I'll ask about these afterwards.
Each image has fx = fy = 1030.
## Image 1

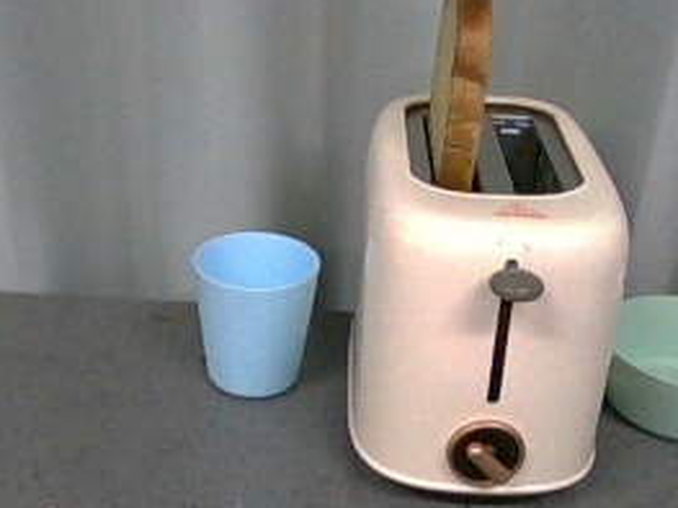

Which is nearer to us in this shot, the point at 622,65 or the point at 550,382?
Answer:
the point at 550,382
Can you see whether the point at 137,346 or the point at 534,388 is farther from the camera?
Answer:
the point at 137,346
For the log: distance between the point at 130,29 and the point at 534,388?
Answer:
approx. 35.7cm
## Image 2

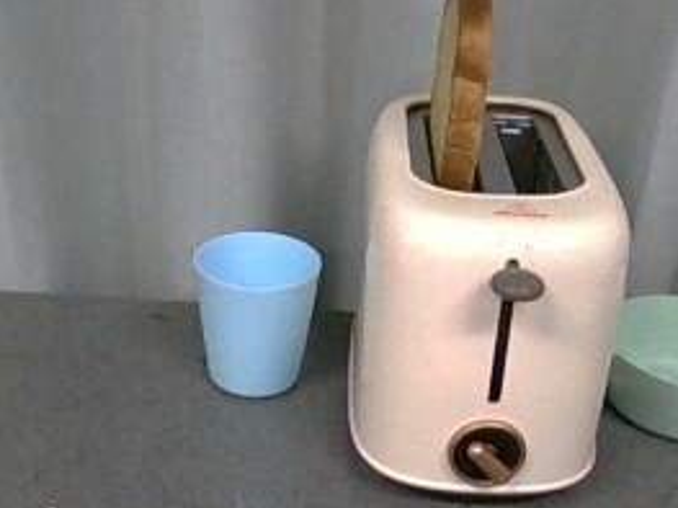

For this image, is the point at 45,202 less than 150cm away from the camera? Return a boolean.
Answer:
true
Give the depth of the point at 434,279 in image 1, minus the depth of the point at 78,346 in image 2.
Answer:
-18.7cm
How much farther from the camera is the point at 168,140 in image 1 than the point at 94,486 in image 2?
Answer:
15.8cm
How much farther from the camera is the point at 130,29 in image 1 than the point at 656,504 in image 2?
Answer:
12.2cm
